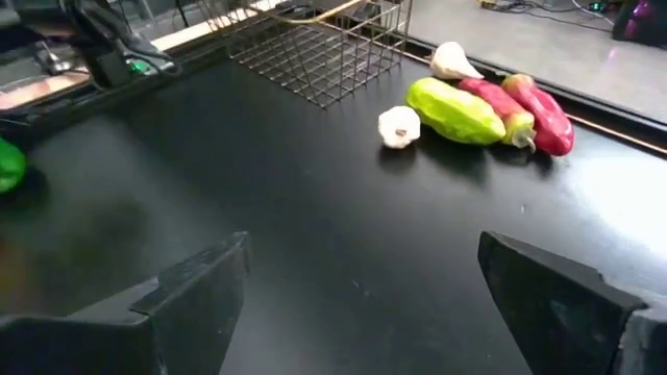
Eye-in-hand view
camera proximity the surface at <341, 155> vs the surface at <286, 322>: The surface at <286, 322>.
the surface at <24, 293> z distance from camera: 29.3 centimetres.
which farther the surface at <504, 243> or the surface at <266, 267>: The surface at <266, 267>.
